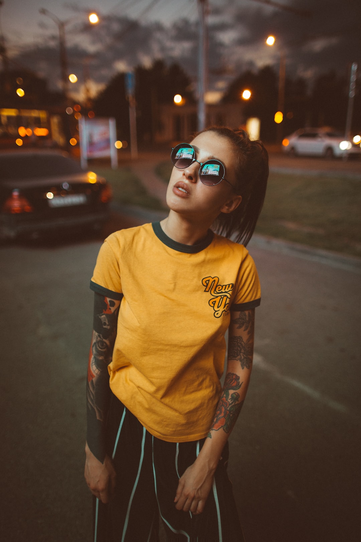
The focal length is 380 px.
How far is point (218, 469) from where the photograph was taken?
1.24 metres

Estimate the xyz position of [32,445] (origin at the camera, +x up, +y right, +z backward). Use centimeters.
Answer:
(-117, -100, -255)

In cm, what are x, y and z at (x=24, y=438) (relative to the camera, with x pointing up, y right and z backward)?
(-115, -107, -261)

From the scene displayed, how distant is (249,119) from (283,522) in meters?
33.0

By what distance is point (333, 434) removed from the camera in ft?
8.65

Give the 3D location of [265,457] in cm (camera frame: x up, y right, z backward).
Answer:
(-120, 55, -245)

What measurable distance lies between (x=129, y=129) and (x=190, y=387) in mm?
65712

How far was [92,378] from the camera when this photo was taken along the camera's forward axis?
1.34m

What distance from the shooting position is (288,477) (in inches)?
90.6

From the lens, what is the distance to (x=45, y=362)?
11.6 ft

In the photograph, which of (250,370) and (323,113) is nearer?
(250,370)

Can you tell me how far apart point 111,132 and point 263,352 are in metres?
17.7

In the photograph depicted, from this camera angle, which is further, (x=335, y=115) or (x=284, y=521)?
(x=335, y=115)

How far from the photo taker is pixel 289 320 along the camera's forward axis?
429cm

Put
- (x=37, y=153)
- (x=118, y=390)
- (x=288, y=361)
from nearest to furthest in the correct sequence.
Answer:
1. (x=118, y=390)
2. (x=288, y=361)
3. (x=37, y=153)

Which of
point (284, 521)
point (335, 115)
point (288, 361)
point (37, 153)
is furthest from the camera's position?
point (335, 115)

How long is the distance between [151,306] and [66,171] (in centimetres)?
726

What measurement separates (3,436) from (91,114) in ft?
99.1

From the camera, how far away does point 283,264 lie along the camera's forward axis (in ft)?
20.5

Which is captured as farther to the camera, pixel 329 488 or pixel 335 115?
pixel 335 115

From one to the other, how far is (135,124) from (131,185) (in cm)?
5130

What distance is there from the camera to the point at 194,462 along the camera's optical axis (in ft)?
4.07

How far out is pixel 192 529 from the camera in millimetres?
1203
